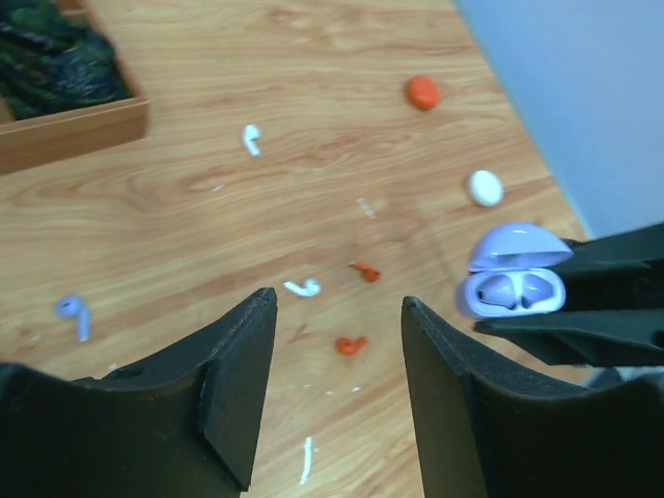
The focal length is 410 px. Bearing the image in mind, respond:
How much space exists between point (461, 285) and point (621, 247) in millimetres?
84

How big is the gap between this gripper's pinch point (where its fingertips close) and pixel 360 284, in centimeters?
25.2

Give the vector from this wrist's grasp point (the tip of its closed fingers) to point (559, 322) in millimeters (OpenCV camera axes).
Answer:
(105, 14, 40)

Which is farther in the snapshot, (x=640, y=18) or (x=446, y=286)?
(x=640, y=18)

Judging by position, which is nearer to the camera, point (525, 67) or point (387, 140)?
point (387, 140)

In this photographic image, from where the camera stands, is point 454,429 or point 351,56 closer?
point 454,429

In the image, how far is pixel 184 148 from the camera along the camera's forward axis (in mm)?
365

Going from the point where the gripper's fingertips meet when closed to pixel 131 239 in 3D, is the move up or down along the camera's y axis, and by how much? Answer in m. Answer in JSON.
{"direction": "up", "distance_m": 0.029}

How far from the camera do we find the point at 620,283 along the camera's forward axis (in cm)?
21.8

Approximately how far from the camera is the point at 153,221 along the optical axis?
1.079ft

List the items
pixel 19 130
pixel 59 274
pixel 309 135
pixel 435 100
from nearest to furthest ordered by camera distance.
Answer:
pixel 19 130
pixel 59 274
pixel 309 135
pixel 435 100

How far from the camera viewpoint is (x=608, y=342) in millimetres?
197

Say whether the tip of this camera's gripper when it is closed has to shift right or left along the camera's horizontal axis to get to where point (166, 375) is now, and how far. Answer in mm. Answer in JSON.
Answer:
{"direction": "left", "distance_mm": 31}

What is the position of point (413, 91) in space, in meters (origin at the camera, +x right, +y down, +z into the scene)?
(0.098, -0.210, 0.528)

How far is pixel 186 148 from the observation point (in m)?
0.36

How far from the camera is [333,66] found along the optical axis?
1.620 feet

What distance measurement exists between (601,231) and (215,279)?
67.1 centimetres

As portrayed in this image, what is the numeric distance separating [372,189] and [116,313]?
28.1 cm

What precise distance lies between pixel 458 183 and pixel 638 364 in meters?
0.35

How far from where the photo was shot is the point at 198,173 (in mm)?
362

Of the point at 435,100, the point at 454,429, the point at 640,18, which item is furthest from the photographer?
the point at 640,18

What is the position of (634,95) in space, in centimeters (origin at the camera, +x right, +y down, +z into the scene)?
(45.1, -23.9, 60.9)

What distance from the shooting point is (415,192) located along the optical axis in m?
0.48

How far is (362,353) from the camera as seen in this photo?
0.38m

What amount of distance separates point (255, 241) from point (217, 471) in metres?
0.29

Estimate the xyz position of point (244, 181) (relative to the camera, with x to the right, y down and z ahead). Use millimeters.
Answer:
(-89, -67, 382)

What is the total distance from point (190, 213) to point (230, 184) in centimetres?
4.9
